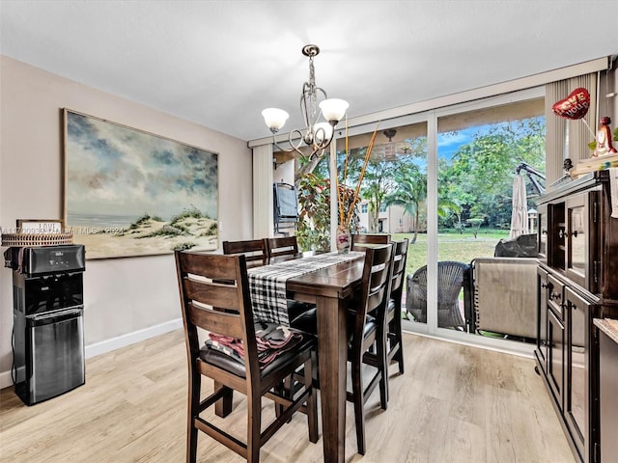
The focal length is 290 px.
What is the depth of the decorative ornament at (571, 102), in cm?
188.8
